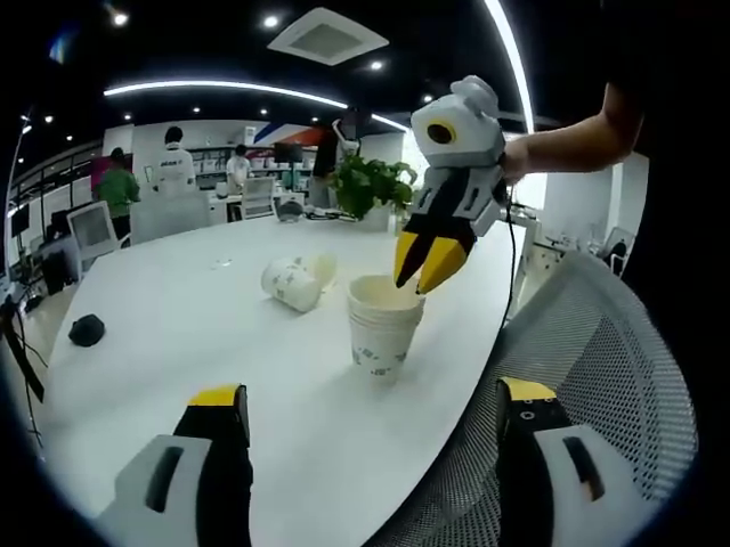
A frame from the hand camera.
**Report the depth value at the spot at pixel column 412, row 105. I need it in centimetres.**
Maybe 432.0 centimetres.

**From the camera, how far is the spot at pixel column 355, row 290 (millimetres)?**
It's 231 millimetres away.

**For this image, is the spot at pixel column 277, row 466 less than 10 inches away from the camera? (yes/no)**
yes

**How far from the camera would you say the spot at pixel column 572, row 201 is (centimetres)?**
The depth is 354.8 centimetres.

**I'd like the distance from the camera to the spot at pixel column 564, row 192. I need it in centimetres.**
Roughly 366.8 centimetres.

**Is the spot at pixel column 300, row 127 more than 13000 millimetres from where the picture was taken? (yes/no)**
no

